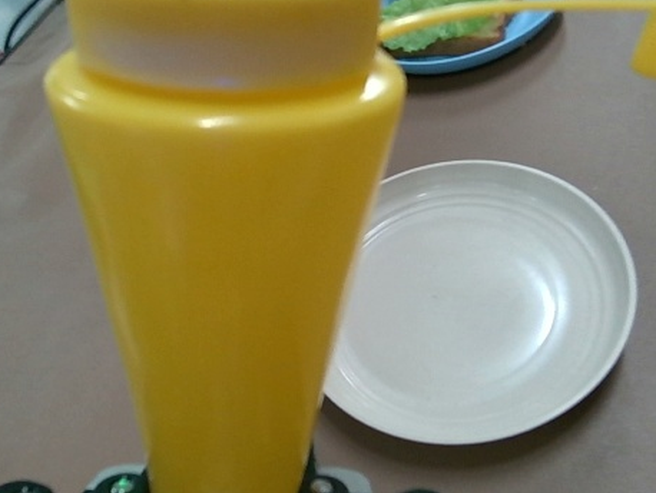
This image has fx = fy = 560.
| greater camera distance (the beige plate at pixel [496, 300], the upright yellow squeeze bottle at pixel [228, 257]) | the beige plate |
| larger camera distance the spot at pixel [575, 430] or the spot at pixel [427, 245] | the spot at pixel [427, 245] |
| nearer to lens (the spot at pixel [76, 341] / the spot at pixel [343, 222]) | the spot at pixel [343, 222] |
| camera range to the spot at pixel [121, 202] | 58 mm |
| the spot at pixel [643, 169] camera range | 380 mm |
